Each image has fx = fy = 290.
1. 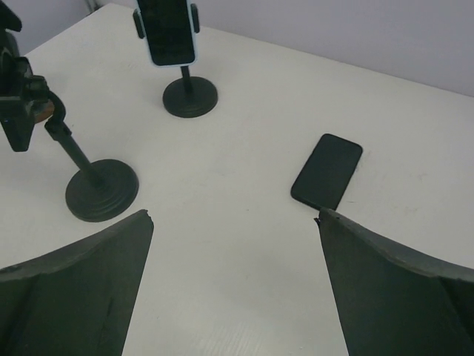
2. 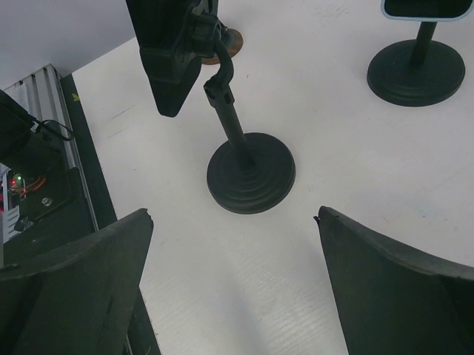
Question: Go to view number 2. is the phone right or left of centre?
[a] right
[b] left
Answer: [a]

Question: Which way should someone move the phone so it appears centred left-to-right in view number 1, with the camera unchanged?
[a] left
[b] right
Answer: [a]

